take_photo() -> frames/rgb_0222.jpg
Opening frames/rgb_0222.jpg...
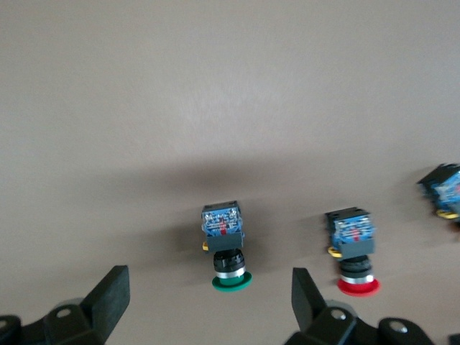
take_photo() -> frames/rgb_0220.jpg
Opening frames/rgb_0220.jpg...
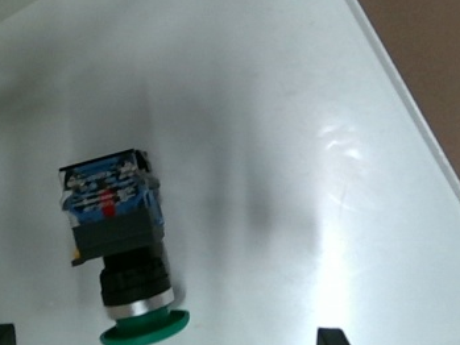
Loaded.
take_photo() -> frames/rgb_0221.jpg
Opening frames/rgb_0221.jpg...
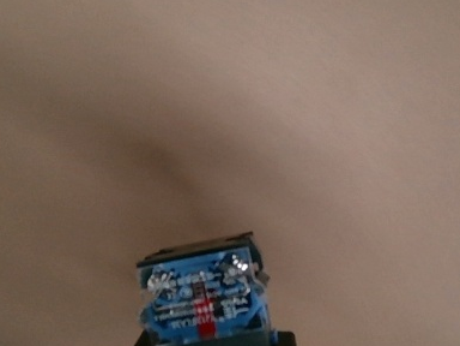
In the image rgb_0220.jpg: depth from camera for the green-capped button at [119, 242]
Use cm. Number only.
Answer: 20.5
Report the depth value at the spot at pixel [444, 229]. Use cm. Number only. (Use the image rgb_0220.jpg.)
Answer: 23.3
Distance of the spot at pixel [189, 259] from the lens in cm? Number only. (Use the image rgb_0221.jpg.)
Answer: 13.1
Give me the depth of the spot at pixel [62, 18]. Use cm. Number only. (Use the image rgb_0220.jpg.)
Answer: 23.0
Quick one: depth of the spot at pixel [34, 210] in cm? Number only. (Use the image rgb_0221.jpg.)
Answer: 28.7
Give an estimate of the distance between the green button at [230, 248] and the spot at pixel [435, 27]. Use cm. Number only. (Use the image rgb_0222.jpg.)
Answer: 28.3
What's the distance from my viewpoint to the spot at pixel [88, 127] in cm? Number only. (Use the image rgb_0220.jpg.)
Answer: 23.3
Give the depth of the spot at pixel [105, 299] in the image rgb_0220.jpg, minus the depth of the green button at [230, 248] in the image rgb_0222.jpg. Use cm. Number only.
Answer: -4.9
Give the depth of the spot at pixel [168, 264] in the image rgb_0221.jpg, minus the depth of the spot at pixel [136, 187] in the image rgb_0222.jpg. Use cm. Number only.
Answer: -14.1
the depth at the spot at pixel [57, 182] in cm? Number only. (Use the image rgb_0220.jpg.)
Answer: 23.4
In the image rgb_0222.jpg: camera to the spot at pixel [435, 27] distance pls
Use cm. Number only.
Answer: 26.1
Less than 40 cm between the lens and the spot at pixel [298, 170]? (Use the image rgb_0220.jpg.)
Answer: yes
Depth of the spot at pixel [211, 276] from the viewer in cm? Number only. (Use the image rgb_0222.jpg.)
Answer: 28.6
